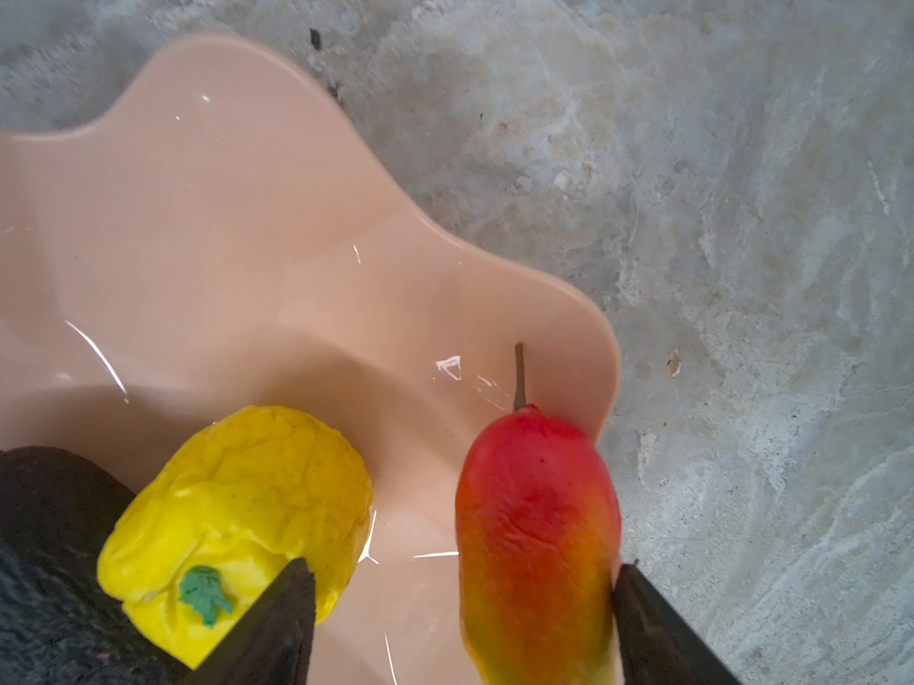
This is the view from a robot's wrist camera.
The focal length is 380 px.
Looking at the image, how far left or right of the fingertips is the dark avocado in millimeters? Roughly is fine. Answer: Left: 123 mm
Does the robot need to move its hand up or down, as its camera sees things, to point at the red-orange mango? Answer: Up
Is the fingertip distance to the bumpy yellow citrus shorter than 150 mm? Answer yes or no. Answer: Yes
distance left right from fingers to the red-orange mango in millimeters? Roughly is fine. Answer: Right: 13 mm
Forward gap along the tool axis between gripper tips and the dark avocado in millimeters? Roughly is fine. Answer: 10 mm
